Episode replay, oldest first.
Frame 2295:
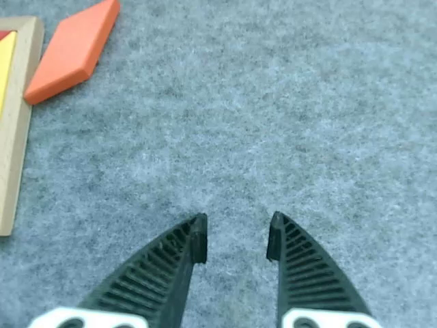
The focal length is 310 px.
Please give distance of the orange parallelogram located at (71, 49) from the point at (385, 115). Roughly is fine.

167 millimeters

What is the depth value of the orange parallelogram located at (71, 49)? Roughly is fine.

165 millimeters

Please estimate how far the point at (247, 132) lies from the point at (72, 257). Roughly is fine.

103 millimeters

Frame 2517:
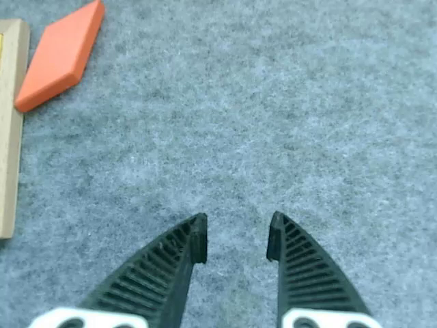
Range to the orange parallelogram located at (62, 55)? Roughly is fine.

164 millimeters

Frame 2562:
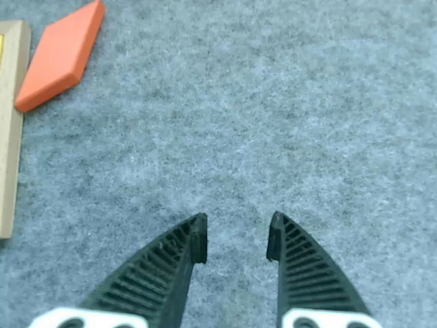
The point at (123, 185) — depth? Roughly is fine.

153 millimeters

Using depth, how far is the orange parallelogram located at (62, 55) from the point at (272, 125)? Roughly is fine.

117 millimeters

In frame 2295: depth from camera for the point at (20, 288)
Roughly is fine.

142 millimeters

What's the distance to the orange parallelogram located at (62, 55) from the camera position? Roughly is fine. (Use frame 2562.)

164 millimeters

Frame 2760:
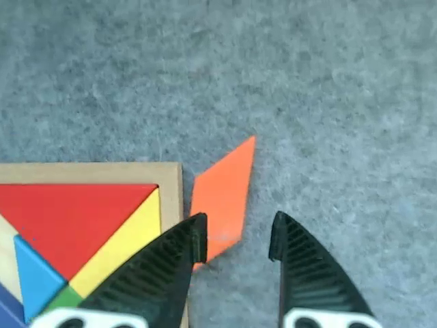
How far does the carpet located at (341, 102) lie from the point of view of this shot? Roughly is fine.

141 millimeters

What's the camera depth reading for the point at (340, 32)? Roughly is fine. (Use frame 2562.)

170 millimeters

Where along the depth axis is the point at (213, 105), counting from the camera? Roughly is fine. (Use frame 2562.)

162 millimeters

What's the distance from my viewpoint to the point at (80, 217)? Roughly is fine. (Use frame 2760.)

151 millimeters

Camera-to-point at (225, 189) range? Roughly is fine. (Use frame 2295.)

150 millimeters

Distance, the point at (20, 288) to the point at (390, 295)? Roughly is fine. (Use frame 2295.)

167 millimeters

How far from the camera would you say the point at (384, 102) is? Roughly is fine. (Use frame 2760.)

139 millimeters

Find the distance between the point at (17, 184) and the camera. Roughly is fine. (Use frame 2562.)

157 millimeters

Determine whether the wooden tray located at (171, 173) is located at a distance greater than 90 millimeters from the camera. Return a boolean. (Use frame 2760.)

True

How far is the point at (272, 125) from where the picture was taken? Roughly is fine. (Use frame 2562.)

158 millimeters

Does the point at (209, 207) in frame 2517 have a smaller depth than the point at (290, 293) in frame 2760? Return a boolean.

False

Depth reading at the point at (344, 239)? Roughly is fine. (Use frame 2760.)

146 millimeters

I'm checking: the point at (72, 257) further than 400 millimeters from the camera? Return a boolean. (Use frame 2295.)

False

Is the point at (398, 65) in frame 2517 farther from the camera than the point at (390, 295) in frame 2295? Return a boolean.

True

